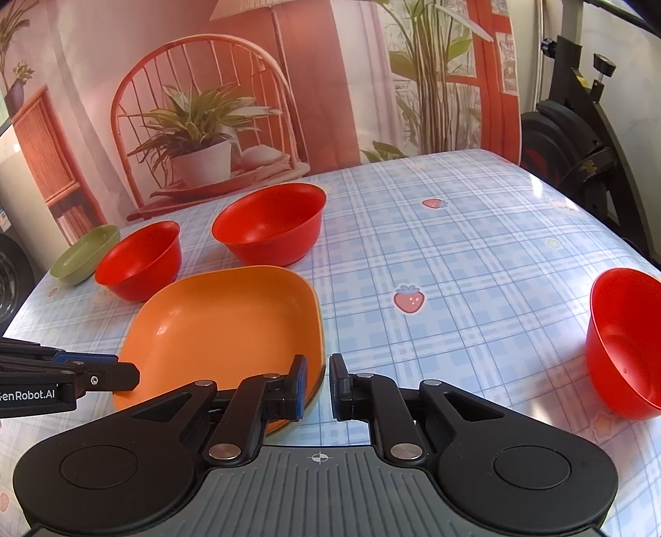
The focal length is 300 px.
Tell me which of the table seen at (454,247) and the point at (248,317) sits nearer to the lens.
point at (248,317)
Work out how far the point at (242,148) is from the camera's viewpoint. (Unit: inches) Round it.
24
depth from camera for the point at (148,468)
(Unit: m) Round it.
0.05
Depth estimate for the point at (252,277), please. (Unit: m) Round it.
0.22
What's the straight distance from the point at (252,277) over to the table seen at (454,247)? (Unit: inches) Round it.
8
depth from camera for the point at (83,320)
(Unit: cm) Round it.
33
